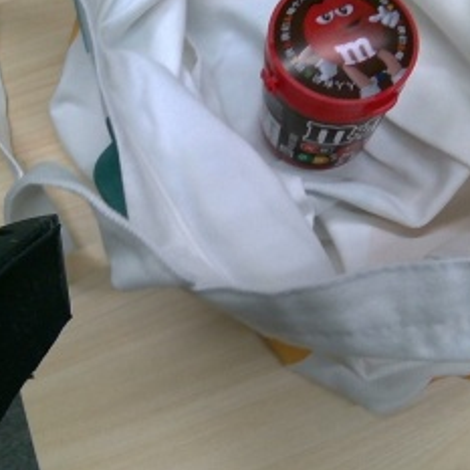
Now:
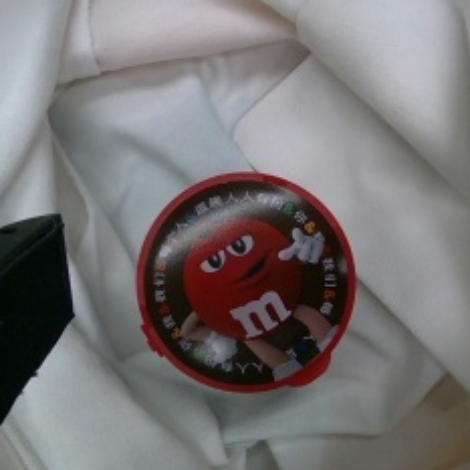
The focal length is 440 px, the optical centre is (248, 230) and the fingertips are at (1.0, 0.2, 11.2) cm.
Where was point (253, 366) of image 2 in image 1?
[347, 85]
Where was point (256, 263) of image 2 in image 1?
[353, 21]
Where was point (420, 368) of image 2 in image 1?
[449, 178]
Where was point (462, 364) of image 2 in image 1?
out of view
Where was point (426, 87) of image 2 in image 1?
out of view
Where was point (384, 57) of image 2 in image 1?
out of view
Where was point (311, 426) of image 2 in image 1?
[367, 200]
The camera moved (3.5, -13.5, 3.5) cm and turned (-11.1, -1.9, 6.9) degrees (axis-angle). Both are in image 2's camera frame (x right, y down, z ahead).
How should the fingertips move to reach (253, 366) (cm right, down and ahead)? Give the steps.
Match in image 1: (347, 85)
Lens distortion: small
Without the rotation = (347, 85) rotated by (11.1, 1.9, -6.9) degrees = (347, -32)
Disparity in y = -32 - 366 = -398 px
Pixels from centre = -32 - 230 = -262 px
Depth = (focal length * move down - pixels from centre * move ahead) / disparity = (440 * (-13.5) - (-262) * 3.5) / (-398) = (-5940 - (-917)) / (-398) = -5023 / (-398) = 12.6 cm
Right of the camera = (x - centre x) * depth / focal length = (253 - 248) * 12.6 / 440 = 0.1 cm
Down from the camera = (y - centre y) * depth / focal length = (366 - 230) * 12.6 / 440 = 3.9 cm
Offset = (right, down, depth) - fingertips = (0.1, 3.9, 12.6) - (1.0, 0.2, 11.2) = (-0.9, 3.7, 1.4) cm
Between the fingers? no
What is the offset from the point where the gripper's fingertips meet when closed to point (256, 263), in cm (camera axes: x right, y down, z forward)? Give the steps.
Match in image 1: (353, 21)
Lens distortion: small
Without the rotation = (353, 21) rotated by (11.1, 1.9, -6.9) degrees = (348, -112)
Disparity in y = -112 - 263 = -375 px
Pixels from centre = -112 - 230 = -342 px
Depth = (focal length * move down - pixels from centre * move ahead) / disparity = (440 * (-13.5) - (-342) * 3.5) / (-375) = (-5940 - (-1197)) / (-375) = -4743 / (-375) = 12.6 cm
Right of the camera = (x - centre x) * depth / focal length = (256 - 248) * 12.6 / 440 = 0.2 cm
Down from the camera = (y - centre y) * depth / focal length = (263 - 230) * 12.6 / 440 = 0.9 cm
Offset = (right, down, depth) - fingertips = (0.2, 0.9, 12.6) - (1.0, 0.2, 11.2) = (-0.8, 0.7, 1.4) cm
Between the fingers? maybe
